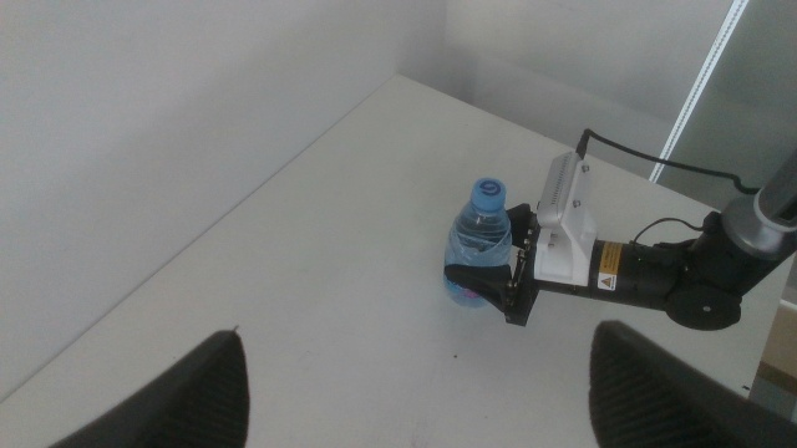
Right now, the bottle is 41.6 cm from the gripper tips.
